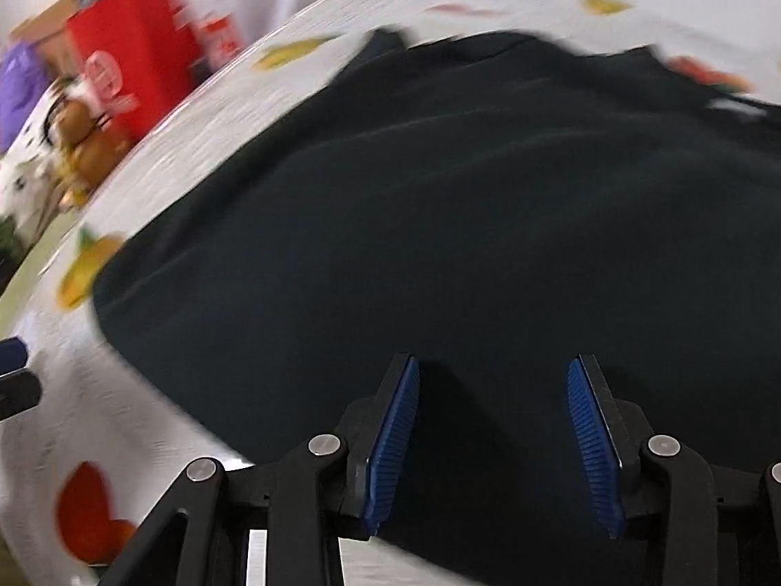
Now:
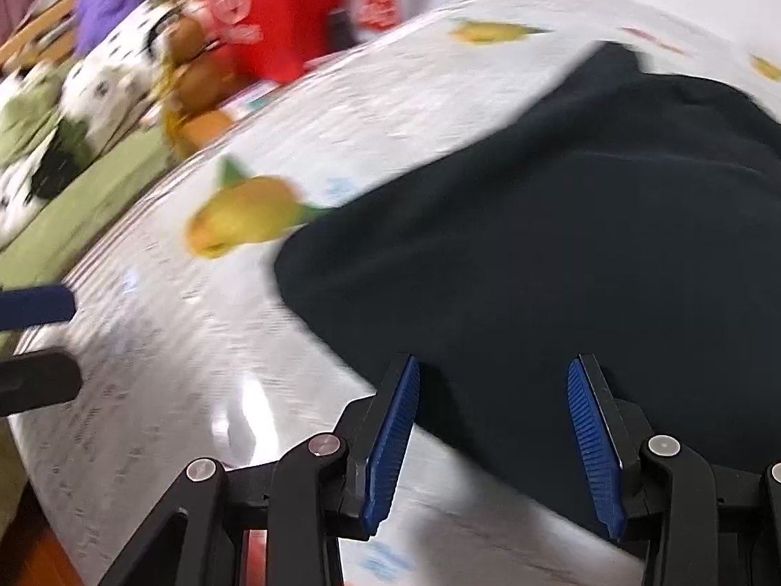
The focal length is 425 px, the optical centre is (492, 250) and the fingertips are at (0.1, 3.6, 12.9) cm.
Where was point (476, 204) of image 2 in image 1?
[217, 223]
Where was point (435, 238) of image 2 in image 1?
[185, 260]
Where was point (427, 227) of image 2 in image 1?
[182, 247]
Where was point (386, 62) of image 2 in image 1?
[200, 109]
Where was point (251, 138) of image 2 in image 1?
[100, 204]
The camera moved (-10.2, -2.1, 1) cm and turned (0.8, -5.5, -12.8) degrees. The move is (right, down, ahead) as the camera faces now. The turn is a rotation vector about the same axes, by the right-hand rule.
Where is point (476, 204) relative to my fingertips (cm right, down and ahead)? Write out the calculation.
Match in image 1: (217, 223)
Lens distortion: too large to triangulate
Depth ≈ 18.0 cm
Right of the camera = (x - centre x) * depth / focal length = (476 - 492) * 18.0 / 425 = -0.7 cm
Down from the camera = (y - centre y) * depth / focal length = (204 - 250) * 18.0 / 425 = -1.9 cm
Offset = (right, down, depth) - fingertips = (-0.7, -1.9, 18.0) - (0.1, 3.6, 12.9) = (-0.8, -5.5, 5.1) cm
Between the fingers? no
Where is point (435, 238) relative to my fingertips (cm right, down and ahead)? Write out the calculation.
Match in image 1: (185, 260)
Lens distortion: too large to triangulate
Depth ≈ 16.8 cm
Right of the camera = (x - centre x) * depth / focal length = (435 - 492) * 16.8 / 425 = -2.3 cm
Down from the camera = (y - centre y) * depth / focal length = (238 - 250) * 16.8 / 425 = -0.5 cm
Offset = (right, down, depth) - fingertips = (-2.3, -0.5, 16.8) - (0.1, 3.6, 12.9) = (-2.4, -4.1, 3.9) cm
Between the fingers? no
